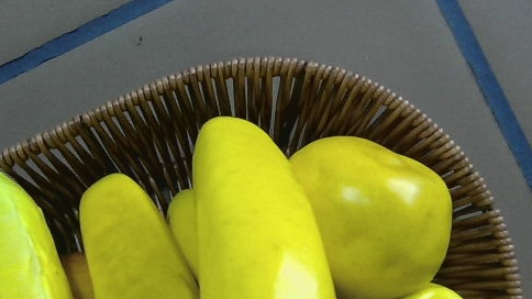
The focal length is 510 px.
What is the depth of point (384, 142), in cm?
24.3
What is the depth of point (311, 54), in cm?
27.5
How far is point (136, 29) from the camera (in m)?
0.281
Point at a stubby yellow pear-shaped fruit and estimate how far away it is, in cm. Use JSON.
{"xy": [383, 209], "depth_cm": 19.5}
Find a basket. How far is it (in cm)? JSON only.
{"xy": [141, 134], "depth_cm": 25.1}
